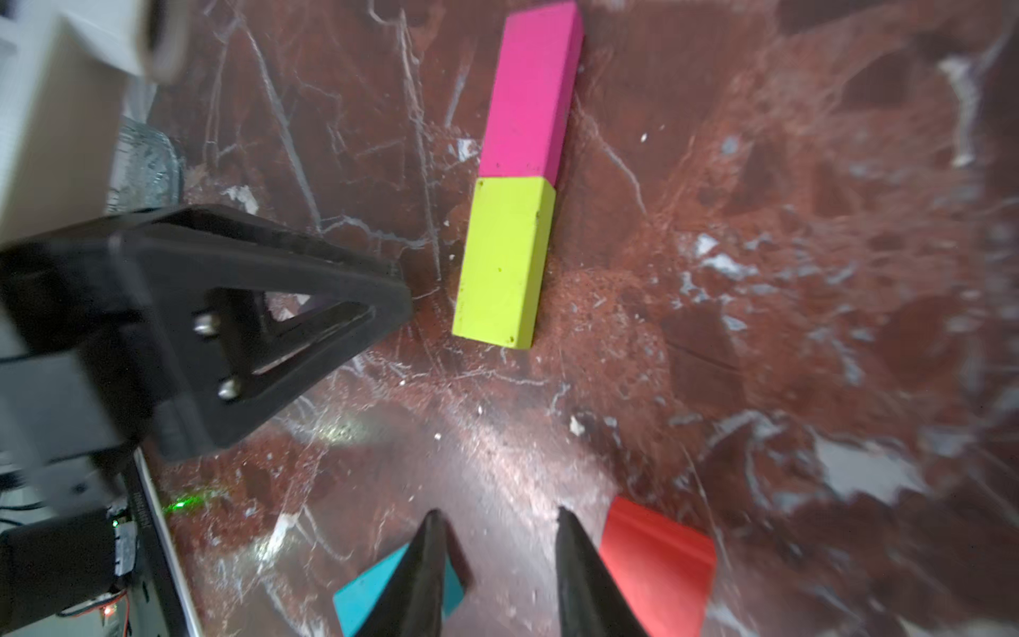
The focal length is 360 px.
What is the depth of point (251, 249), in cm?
11.0
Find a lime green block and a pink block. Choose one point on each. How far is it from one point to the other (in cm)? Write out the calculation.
Lime green block: pixel (511, 208), depth ≈ 13.5 cm
Pink block: pixel (543, 34), depth ≈ 13.3 cm
Offset in the image plane ≈ 6.1 cm
Depth offset = 13.5 − 13.3 = 0.2 cm
Total distance = √(offset in the image plane² + depth offset²) = √(6.1² + 0.2²) = 6.1 cm
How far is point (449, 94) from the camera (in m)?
0.172
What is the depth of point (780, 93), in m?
0.110
